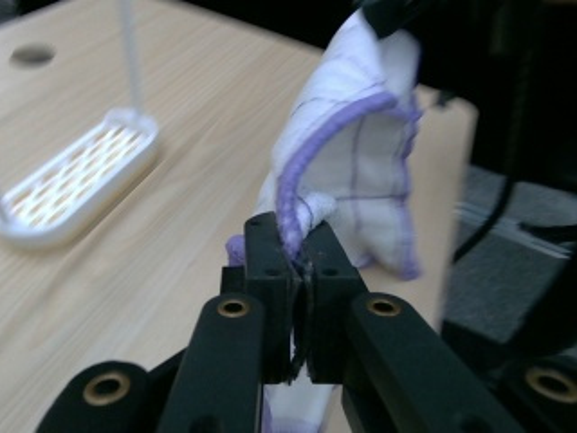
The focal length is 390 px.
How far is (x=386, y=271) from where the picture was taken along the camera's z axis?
0.335 meters

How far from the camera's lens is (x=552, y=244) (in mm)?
1290

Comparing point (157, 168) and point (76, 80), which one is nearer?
point (157, 168)

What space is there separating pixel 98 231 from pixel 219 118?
0.626 ft

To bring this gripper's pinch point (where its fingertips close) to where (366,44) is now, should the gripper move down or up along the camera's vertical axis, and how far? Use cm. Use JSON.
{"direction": "up", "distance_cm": 9.1}

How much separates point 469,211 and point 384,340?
4.435 feet

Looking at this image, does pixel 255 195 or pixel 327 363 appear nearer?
pixel 327 363

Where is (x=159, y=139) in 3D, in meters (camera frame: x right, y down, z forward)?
(-0.132, -0.078, 0.388)

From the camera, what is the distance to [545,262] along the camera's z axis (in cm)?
121.4

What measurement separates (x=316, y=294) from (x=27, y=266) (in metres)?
0.274

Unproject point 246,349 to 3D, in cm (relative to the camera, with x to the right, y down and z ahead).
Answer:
(-0.7, 2.1, 6.1)

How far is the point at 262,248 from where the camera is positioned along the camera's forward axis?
0.094 m

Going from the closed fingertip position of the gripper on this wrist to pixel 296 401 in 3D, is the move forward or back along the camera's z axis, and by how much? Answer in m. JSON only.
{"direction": "forward", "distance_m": 0.125}

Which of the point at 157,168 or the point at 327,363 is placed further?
the point at 157,168

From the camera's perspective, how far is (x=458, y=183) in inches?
16.92

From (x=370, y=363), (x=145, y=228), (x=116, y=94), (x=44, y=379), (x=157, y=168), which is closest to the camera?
(x=370, y=363)

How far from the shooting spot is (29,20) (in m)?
0.496

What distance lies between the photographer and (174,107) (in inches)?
16.79

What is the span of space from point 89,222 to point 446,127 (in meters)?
0.420

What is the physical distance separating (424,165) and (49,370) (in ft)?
1.291

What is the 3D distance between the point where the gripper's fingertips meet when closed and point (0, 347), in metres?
0.230

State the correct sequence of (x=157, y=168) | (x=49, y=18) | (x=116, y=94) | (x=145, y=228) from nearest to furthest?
(x=145, y=228)
(x=157, y=168)
(x=116, y=94)
(x=49, y=18)

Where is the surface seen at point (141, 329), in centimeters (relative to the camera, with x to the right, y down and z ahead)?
(-10.1, 7.7, 25.9)

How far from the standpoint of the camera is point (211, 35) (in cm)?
55.3

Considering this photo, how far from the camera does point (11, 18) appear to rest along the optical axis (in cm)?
156.9

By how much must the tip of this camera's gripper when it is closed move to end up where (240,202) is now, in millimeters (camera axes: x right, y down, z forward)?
(-43, -20, 240)
